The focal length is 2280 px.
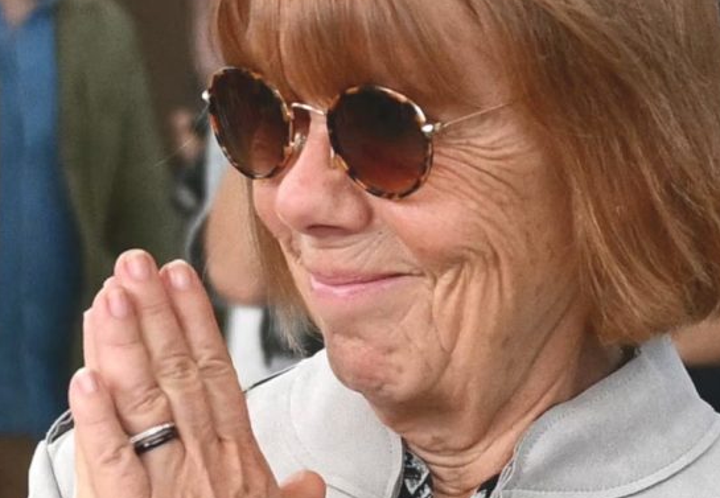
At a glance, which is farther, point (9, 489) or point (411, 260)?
point (9, 489)

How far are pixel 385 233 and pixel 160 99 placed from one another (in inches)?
377

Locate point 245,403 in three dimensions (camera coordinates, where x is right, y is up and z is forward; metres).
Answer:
(-0.08, -0.11, 1.56)

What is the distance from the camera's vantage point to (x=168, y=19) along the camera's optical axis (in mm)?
11175

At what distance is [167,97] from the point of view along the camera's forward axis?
440 inches

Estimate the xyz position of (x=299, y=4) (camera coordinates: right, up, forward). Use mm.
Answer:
(-43, 172, 1607)

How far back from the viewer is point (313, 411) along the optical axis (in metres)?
1.79

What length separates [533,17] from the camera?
1605 millimetres

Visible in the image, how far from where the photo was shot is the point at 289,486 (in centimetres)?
162

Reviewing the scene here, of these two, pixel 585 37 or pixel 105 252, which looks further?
pixel 105 252

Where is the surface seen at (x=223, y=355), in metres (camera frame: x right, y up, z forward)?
(-0.09, -0.07, 1.53)

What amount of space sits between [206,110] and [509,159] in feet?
0.80

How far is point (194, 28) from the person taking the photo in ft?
23.0

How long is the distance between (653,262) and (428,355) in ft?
0.60

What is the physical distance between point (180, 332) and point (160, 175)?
3365 mm

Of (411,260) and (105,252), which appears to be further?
(105,252)

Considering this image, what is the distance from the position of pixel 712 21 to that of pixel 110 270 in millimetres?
2993

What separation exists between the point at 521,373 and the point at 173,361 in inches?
13.1

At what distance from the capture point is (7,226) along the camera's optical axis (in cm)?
460

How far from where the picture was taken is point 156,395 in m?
1.51

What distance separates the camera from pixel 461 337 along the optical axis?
1.69 metres
